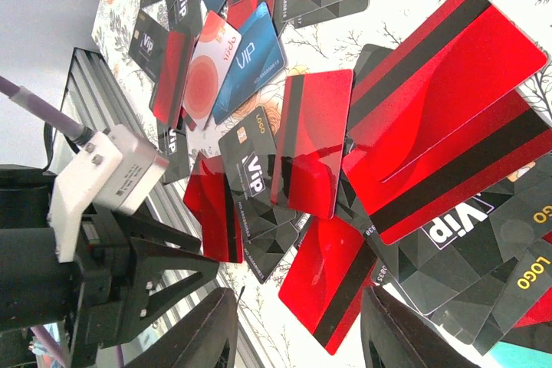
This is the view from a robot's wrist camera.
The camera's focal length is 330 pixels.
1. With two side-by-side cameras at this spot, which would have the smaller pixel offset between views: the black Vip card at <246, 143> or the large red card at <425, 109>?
the black Vip card
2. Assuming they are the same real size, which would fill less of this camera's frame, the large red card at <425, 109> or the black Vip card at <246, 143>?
the black Vip card
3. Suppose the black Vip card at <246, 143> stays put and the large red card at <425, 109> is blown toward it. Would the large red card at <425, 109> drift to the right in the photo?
no
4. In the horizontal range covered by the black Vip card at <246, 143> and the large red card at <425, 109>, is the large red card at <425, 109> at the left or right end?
right
